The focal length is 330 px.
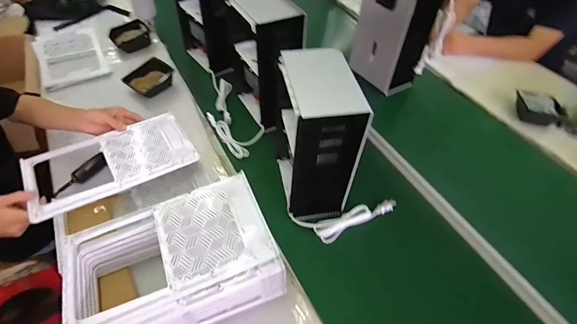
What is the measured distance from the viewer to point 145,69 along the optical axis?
1.14 m

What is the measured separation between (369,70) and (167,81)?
0.70 meters

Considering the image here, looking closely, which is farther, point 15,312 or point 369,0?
point 15,312

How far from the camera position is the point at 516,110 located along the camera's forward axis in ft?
3.66

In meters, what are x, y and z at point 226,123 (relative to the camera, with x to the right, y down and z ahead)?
(-0.194, -0.122, 1.051)

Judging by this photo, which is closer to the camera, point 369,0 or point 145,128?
point 145,128

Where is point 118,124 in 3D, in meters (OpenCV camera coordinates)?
(-0.451, -0.099, 0.888)

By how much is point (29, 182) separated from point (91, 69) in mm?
591

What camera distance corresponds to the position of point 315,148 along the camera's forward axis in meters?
0.65

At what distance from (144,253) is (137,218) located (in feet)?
0.27

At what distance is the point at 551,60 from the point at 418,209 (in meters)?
1.07

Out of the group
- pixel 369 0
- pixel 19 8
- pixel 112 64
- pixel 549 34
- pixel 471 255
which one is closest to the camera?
pixel 471 255

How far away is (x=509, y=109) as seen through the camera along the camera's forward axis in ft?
3.69

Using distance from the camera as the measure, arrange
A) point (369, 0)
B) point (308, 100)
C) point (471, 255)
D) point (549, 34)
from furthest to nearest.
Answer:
point (549, 34), point (369, 0), point (471, 255), point (308, 100)

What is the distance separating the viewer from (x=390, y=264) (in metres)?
0.94

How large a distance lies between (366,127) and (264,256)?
0.976ft

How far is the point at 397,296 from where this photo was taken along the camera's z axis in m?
0.89

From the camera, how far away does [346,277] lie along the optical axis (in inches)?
38.29

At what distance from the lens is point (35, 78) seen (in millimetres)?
1211

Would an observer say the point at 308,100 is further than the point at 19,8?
No

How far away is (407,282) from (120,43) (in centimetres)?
129.5

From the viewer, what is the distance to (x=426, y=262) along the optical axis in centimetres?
89.6

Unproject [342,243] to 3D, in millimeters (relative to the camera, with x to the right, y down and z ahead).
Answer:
(164, 248, 1020)
